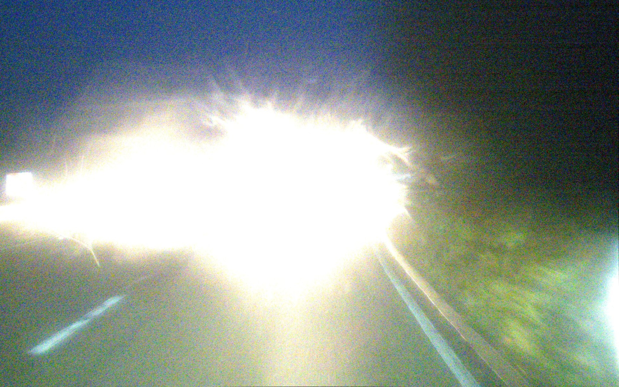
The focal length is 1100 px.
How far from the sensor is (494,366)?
28.3 ft

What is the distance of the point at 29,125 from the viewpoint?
25.1m

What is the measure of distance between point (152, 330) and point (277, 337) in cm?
127

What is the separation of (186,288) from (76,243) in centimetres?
1189

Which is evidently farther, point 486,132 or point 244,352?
point 486,132

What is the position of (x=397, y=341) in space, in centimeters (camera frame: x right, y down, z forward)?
(82, 137, 1003)

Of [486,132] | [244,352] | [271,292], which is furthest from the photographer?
[486,132]

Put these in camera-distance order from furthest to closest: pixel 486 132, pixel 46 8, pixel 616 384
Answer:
pixel 486 132, pixel 46 8, pixel 616 384

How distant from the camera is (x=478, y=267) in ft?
46.8

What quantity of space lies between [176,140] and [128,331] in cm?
4295

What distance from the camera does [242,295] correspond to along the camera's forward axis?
13.7 meters

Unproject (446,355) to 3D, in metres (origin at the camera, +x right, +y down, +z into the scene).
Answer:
(1.19, 1.41, 9.46)

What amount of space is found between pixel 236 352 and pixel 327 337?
1.10m

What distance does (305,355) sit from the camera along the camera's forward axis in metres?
9.15

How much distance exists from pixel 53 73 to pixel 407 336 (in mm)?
16606

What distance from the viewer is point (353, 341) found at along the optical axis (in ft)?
32.8

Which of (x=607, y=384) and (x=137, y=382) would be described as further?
(x=137, y=382)

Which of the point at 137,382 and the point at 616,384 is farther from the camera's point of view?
the point at 137,382

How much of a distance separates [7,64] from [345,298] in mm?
14230

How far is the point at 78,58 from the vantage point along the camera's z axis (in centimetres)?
2503

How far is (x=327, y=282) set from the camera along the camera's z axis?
15204mm

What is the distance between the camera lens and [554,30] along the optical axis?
19181 millimetres

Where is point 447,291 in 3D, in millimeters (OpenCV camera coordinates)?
(1710, 1228, 13479)
